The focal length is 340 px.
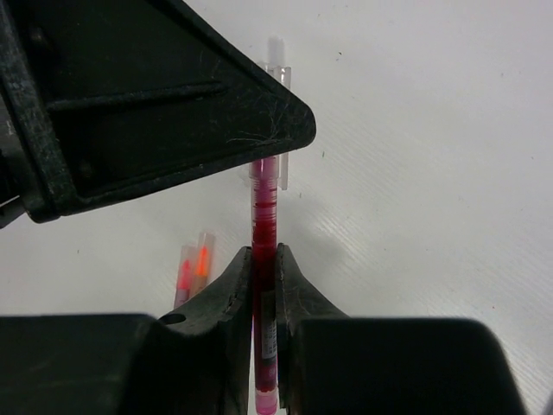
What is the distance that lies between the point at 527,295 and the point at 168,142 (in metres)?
0.270

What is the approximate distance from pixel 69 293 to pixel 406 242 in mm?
315

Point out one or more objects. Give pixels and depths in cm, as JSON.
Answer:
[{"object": "red pen", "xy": [264, 216], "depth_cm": 12.5}]

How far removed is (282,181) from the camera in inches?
12.11

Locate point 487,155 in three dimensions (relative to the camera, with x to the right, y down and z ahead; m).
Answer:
(0.169, -0.044, 0.273)

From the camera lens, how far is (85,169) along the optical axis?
0.277ft

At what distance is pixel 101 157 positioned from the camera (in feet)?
0.283

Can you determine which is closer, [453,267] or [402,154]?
[453,267]

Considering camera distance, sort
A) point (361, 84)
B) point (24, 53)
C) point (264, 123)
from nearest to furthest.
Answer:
point (24, 53) < point (264, 123) < point (361, 84)

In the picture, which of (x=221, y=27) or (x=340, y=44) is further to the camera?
(x=221, y=27)

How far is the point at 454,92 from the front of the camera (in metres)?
0.292

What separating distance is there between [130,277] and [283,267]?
252 mm

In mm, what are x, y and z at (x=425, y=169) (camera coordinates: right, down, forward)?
(122, -34, 282)

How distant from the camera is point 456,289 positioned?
0.255m

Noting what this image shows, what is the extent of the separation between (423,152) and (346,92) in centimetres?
8.9

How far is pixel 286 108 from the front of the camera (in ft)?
0.357

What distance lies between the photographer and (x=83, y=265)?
13.06 inches

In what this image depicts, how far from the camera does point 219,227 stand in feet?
1.018
